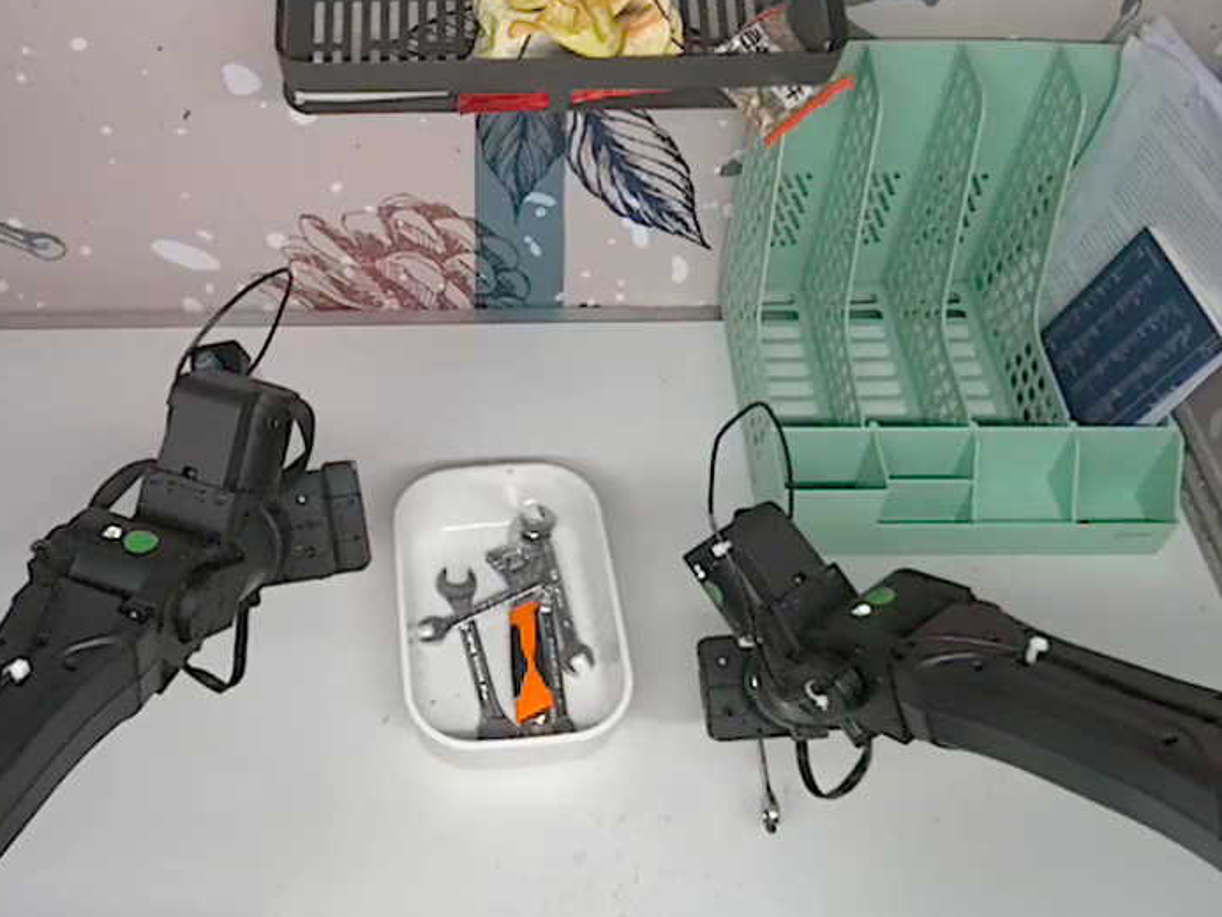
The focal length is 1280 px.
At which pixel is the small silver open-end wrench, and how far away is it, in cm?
(441, 626), 100.5 cm
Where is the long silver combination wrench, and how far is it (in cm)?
(491, 727), 96.2 cm
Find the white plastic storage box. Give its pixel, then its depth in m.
(514, 588), 1.025 m
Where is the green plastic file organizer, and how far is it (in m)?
(889, 390), 1.179 m
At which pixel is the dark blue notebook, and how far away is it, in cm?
(1140, 328), 104.0 cm
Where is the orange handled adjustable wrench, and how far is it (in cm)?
(535, 695), 96.7 cm
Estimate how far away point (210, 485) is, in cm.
63.8
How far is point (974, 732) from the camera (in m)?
0.599
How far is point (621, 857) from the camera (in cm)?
89.9
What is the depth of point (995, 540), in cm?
106.0
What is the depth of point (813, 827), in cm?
87.3
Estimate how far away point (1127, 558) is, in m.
1.066
